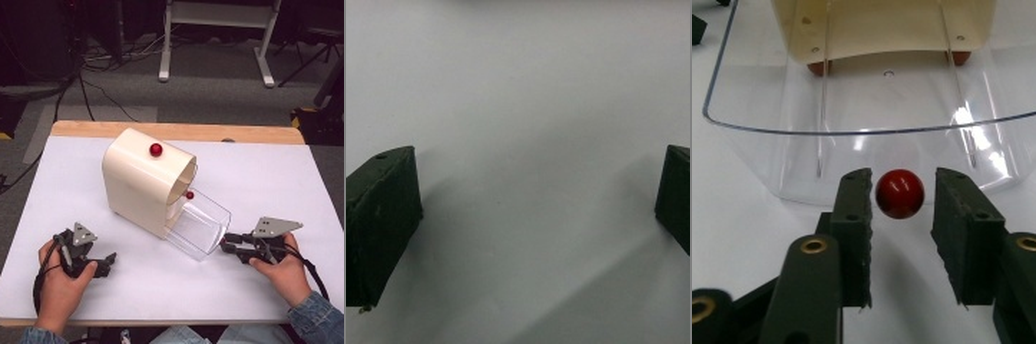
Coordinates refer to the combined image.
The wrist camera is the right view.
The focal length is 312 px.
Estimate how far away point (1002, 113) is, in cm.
17.9
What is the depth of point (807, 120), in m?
0.185
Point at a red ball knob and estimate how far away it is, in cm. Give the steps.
Pixel: (900, 192)
Edge pixels: (876, 194), (925, 194)
Size in pixels = 925 - 876 = 49 px
True size ≈ 1.4 cm
Depth = focal length · true size / size in pixels = 312 · 1.4 / 49 = 8.9 cm
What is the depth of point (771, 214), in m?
0.145
